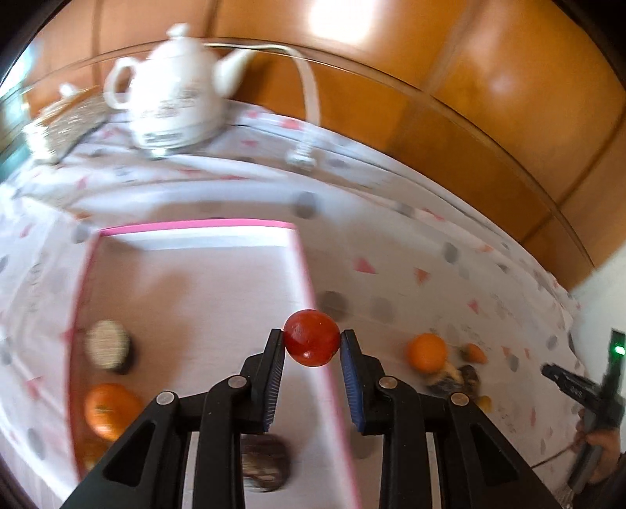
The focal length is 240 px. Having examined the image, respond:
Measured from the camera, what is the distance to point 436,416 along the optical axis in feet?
0.197

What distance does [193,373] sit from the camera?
14.7 centimetres

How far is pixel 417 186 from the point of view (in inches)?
13.98

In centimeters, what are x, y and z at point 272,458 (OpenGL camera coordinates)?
(-2.3, -11.1, -11.1)

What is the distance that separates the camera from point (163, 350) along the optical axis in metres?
0.148

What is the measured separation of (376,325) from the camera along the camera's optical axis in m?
0.216

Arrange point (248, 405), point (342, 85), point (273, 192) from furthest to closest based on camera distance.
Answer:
point (342, 85) → point (273, 192) → point (248, 405)

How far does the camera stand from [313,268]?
228 millimetres

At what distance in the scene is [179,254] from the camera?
7.61 inches

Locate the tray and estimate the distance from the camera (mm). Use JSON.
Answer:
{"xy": [304, 284], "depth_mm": 181}

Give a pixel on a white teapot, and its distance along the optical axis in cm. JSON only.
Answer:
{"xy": [178, 90], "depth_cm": 19.9}

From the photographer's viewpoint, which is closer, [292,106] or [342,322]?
[342,322]

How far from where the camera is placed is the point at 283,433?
14.2 centimetres

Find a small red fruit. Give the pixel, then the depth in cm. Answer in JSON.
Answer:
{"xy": [312, 343], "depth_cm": 11.2}

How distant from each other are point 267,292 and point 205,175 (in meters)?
0.158

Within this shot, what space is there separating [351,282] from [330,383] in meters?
0.112

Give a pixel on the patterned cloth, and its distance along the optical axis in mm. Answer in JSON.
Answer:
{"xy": [411, 251], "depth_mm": 290}

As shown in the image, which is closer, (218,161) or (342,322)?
(342,322)

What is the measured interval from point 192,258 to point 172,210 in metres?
0.070

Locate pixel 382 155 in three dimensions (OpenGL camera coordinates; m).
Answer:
(0.119, 0.196, -0.356)

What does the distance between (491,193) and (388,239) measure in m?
0.291
